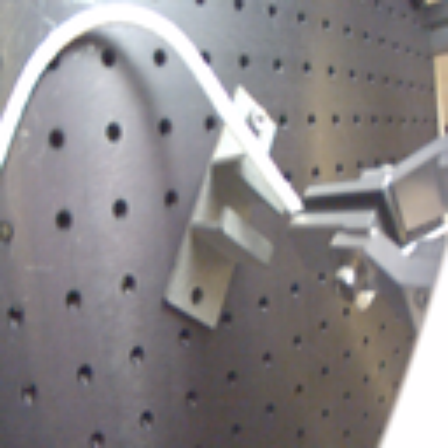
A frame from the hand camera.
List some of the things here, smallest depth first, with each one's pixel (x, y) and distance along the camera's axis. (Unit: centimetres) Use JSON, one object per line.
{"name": "gray metal bracket", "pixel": [218, 236], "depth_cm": 15.5}
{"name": "silver metal bolt", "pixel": [257, 120], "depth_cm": 18.3}

